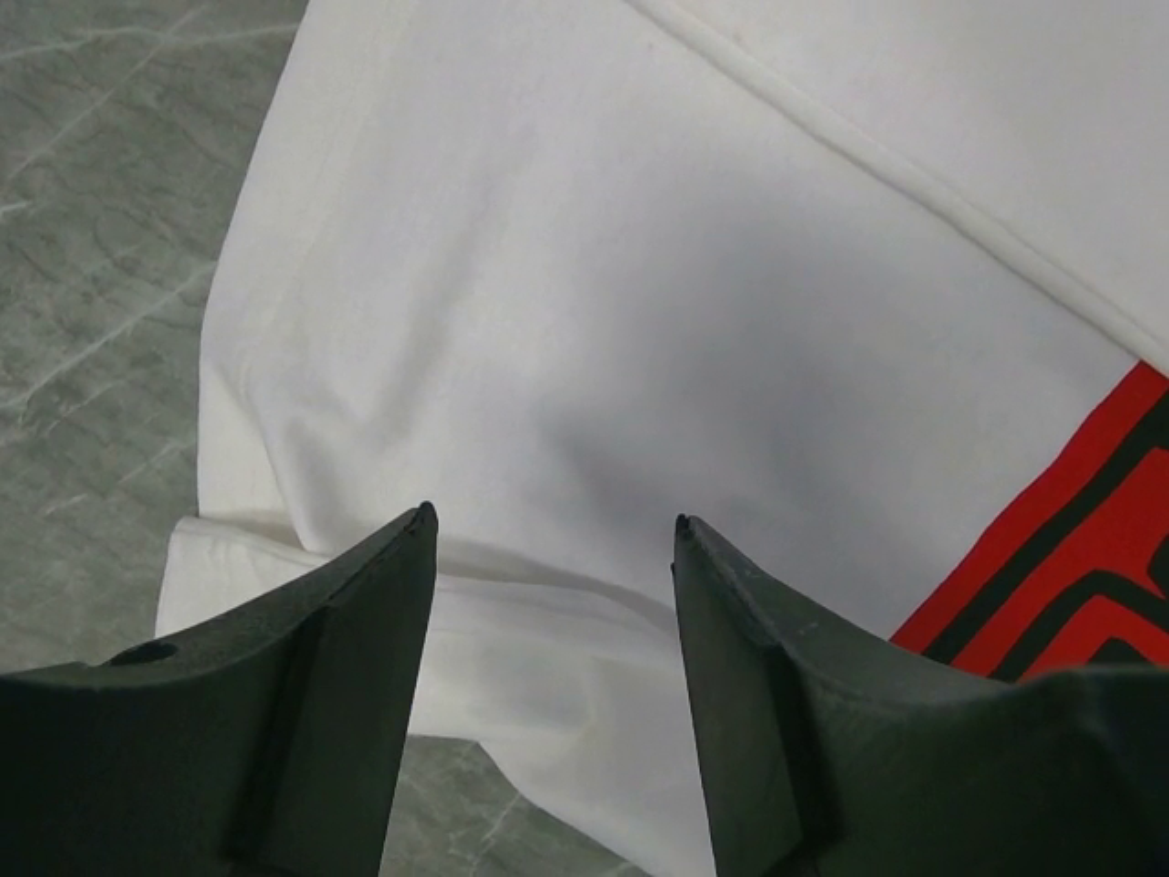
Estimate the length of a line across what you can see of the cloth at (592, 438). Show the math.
Real span ≈ 24.3 cm
Endpoints: (200, 438), (1067, 438)
Span in pixels = 1067 - 200 = 867 px
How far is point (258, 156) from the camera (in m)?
0.191
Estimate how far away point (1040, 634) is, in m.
0.196
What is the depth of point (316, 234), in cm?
19.4
